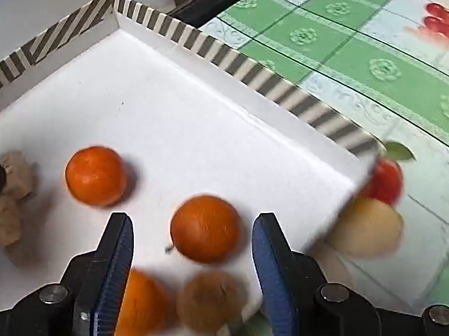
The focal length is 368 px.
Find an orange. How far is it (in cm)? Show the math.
Pixel: (206, 229)
Endpoints: (180, 205), (235, 256)
Size in pixels = sqrt((235 - 180)^2 + (256 - 205)^2) = 75 px
True size ≈ 3.2 cm
Depth = focal length * true size / size in pixels = 368 * 3.2 / 75 = 15.7 cm
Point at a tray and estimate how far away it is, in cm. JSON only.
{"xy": [195, 90], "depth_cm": 23.1}
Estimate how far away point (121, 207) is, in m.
0.19
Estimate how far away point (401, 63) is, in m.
0.22
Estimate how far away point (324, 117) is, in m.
0.17
